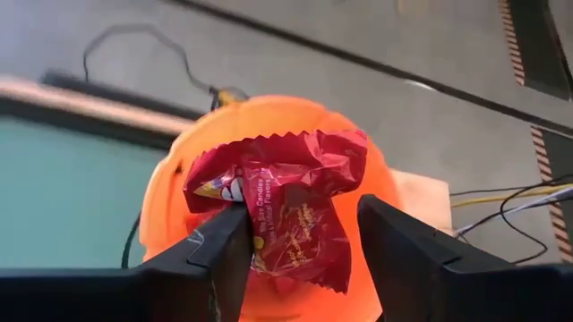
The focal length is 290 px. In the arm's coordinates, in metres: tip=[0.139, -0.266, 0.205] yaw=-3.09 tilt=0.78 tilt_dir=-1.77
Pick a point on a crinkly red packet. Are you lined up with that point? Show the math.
Crinkly red packet: pixel (291, 201)
Where the gripper would land if lowered vertically: (314, 212)
Offset right in the picture: about -0.013 m
Offset up in the picture: about -0.001 m
Picture right, in the arm's axes = (cos(yaw), sin(yaw)) = (cos(-3.09), sin(-3.09)) = (-0.999, -0.052)
Picture up, in the arm's axes = (-sin(yaw), cos(yaw)) = (0.052, -0.999)
Move = offset right * picture right + offset up * picture up = -0.013 * (-0.999, -0.052) + (-0.001) * (0.052, -0.999) = (0.013, 0.002) m
Goal = tip + move = (0.139, -0.266) + (0.013, 0.002) = (0.152, -0.264) m
Length of the move = sqrt(0.013^2 + 0.002^2) = 0.013 m
Lined up (within 0.02 m)? 0.013 < 0.02, so yes
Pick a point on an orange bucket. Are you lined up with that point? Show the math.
Orange bucket: pixel (170, 193)
Where the gripper would land if lowered vertically: (314, 212)
Offset right in the picture: about -0.065 m
Offset up in the picture: about 0.026 m
Picture right, in the arm's axes = (cos(yaw), sin(yaw)) = (cos(-3.09), sin(-3.09)) = (-0.999, -0.052)
Picture up, in the arm's axes = (-sin(yaw), cos(yaw)) = (0.052, -0.999)
Move = offset right * picture right + offset up * picture up = -0.065 * (-0.999, -0.052) + 0.026 * (0.052, -0.999) = (0.066, -0.023) m
Goal = tip + move = (0.139, -0.266) + (0.066, -0.023) = (0.205, -0.289) m
Length of the move = sqrt(0.066^2 + (-0.023)^2) = 0.070 m
Lined up (within 0.02 m)? 0.070 >= 0.02, so no
